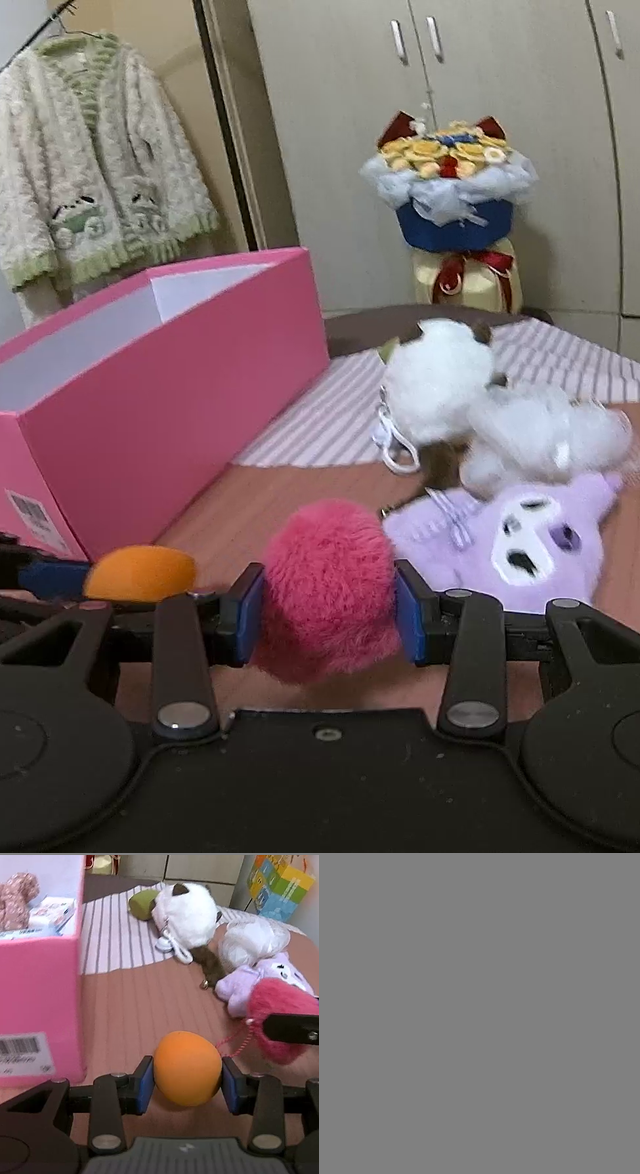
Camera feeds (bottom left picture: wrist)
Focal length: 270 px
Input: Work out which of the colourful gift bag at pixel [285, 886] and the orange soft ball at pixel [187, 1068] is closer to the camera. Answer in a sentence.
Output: In the depth comparison of the colourful gift bag at pixel [285, 886] and the orange soft ball at pixel [187, 1068], the closer one is the orange soft ball.
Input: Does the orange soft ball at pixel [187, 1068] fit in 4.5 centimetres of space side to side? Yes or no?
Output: Yes.
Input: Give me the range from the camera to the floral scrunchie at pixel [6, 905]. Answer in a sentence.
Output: The distance between the lens and the floral scrunchie at pixel [6, 905] is 24.2 centimetres.
